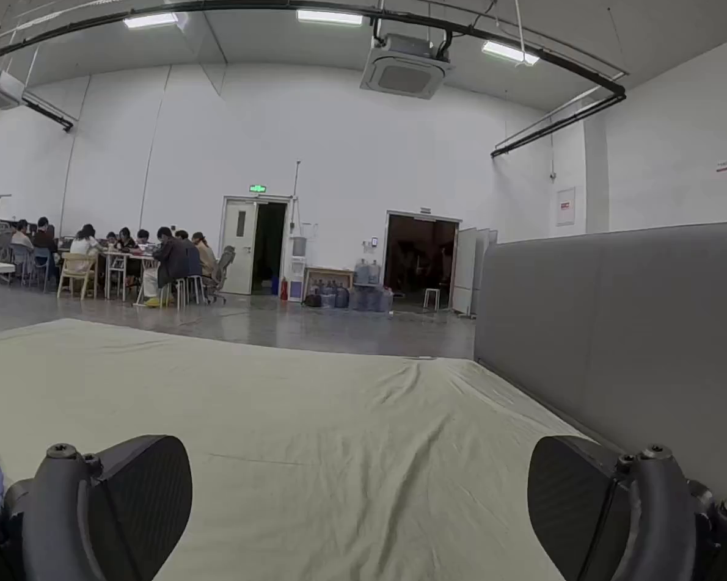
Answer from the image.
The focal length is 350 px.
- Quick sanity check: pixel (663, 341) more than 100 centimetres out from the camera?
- No.
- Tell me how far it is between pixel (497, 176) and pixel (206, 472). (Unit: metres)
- Approximately 8.491 metres.
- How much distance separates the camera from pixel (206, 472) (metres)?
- Approximately 0.513 metres.
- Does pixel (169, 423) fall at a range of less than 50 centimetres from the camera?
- No.
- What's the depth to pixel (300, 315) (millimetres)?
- Approximately 5549 millimetres.
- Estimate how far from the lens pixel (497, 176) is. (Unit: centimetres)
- Approximately 762.9 centimetres.
